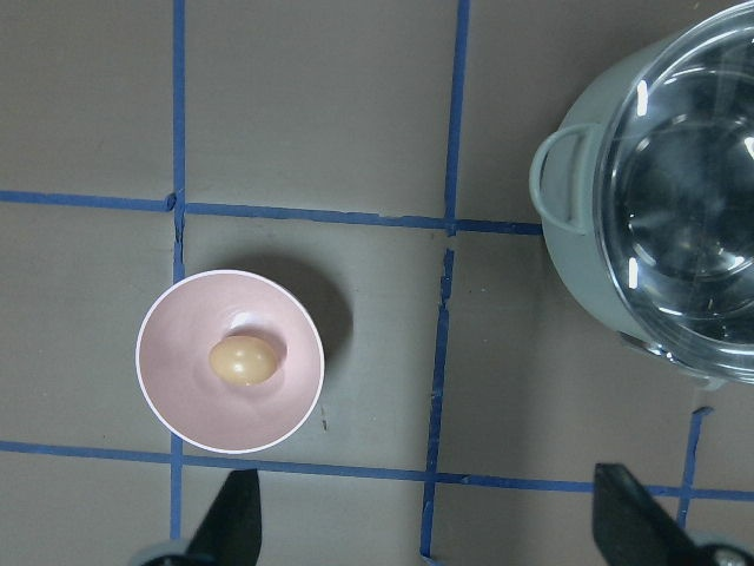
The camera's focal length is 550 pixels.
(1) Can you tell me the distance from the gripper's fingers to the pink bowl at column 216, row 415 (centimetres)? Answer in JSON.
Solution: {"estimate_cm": 35.2}
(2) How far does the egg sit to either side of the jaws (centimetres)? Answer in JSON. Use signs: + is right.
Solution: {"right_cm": -13.1}
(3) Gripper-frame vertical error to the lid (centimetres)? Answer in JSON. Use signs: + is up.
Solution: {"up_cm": 9.2}
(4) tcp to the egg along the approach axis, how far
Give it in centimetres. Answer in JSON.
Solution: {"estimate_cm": 29.8}
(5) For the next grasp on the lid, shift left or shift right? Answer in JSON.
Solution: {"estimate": "right"}
